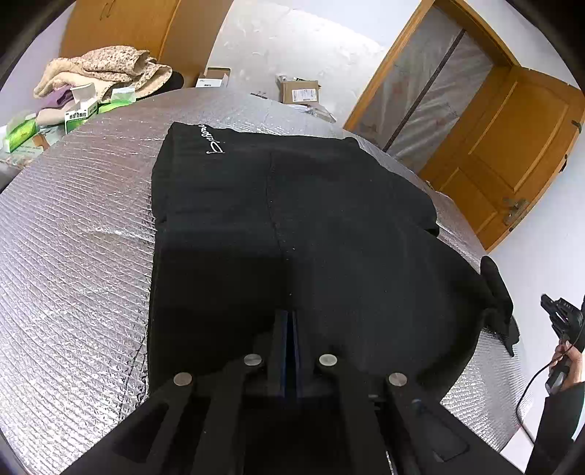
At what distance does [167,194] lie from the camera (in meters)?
0.142

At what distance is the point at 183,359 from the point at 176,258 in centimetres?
5.9

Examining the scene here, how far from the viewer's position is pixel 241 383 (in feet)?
0.212

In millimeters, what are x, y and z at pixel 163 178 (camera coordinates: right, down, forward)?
(-100, -62, 150)

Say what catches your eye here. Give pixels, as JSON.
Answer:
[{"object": "silver foil table", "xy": [73, 255]}, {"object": "black garment", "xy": [328, 219]}, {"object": "wooden door", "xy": [512, 146]}]

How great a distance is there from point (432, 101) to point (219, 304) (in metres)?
1.945

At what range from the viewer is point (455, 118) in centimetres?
119.3

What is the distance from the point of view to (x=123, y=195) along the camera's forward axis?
0.448 feet

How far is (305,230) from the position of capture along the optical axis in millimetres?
171

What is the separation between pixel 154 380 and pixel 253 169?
0.180 m

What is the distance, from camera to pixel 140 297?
10.2cm

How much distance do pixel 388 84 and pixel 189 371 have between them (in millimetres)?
1802

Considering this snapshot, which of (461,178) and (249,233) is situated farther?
(461,178)

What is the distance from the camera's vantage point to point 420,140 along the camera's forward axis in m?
1.415

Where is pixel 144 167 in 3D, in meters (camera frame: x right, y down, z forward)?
(-0.133, -0.081, 0.163)

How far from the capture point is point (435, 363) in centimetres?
14.6

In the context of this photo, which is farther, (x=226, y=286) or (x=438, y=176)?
(x=438, y=176)

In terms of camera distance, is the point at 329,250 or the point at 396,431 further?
the point at 329,250
